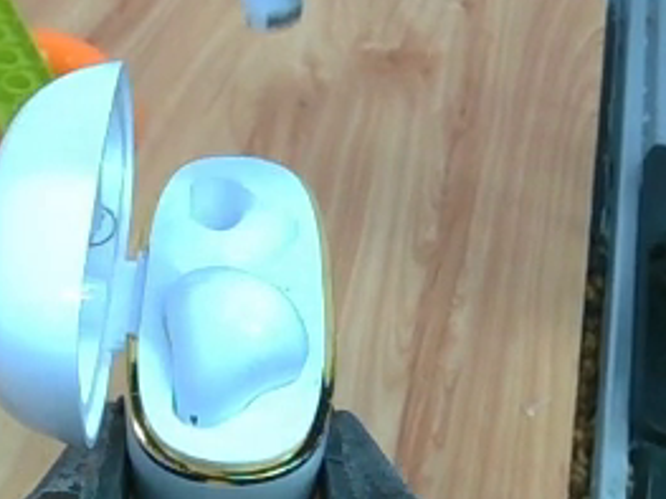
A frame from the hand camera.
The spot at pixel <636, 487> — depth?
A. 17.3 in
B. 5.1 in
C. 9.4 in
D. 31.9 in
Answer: A.
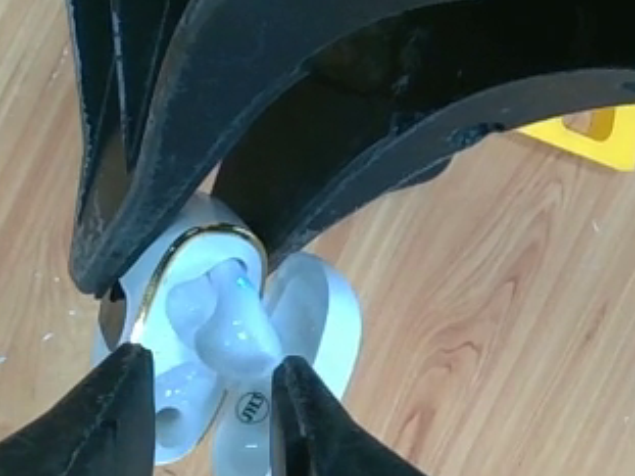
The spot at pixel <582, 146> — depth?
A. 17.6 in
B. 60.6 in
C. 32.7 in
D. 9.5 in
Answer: A.
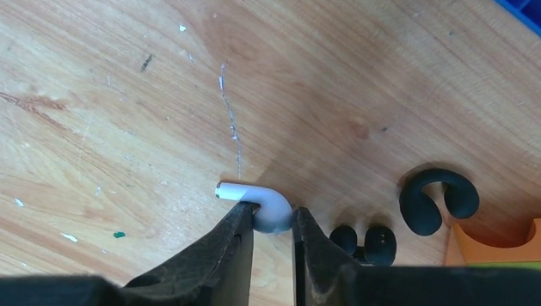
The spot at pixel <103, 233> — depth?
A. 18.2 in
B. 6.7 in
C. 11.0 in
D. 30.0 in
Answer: B.
